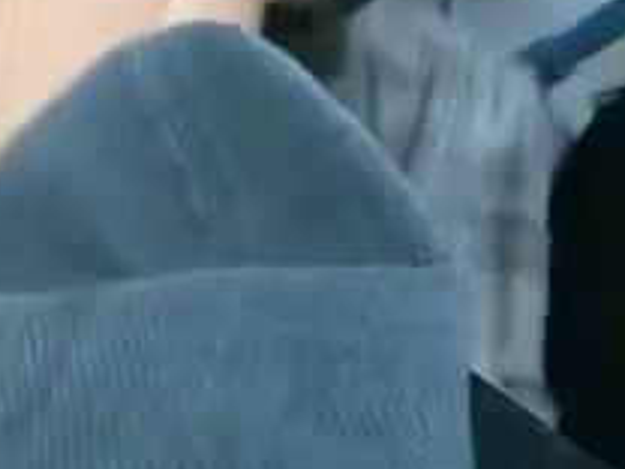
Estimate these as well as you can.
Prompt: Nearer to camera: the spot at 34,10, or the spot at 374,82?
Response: spot at 34,10

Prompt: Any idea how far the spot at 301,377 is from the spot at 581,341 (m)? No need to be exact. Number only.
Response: 0.74

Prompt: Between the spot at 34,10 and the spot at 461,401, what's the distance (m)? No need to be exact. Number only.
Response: 0.34

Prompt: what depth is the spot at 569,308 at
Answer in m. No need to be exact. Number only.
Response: 0.80

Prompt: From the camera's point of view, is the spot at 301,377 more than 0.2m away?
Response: no

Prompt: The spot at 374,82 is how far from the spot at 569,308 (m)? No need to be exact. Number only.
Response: 0.24

